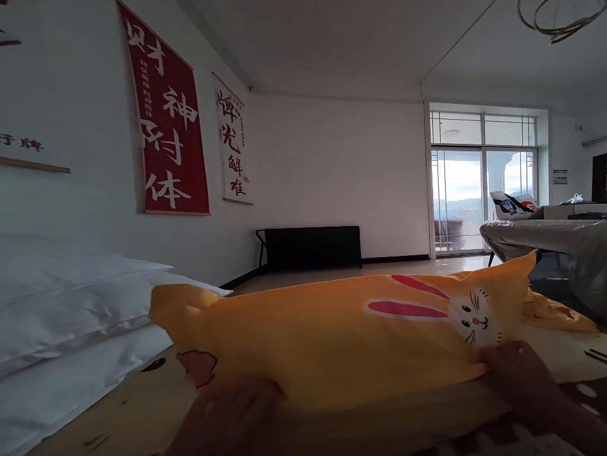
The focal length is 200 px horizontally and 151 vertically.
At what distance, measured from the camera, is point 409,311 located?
0.966 ft

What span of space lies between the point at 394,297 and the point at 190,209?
1905 mm

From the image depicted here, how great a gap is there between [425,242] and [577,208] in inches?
70.90

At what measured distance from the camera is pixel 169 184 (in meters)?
1.782

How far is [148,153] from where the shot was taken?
1.627m

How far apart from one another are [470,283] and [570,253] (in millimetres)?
1153

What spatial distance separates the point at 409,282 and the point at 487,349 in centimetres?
18.0

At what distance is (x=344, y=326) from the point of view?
0.991ft

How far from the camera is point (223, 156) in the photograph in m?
2.279

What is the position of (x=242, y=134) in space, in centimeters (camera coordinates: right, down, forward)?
(-57.6, -130.5, 255.9)

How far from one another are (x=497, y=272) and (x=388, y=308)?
0.228m

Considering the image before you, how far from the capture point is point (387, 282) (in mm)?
332

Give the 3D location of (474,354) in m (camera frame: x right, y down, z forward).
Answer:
(0.253, 0.265, 0.245)

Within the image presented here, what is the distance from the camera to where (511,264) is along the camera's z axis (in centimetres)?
27.1

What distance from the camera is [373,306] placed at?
0.312 m

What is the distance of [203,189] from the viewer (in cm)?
204.7

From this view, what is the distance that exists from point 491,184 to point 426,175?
300.7cm

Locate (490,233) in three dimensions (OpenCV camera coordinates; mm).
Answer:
(1483, 68, 1256)
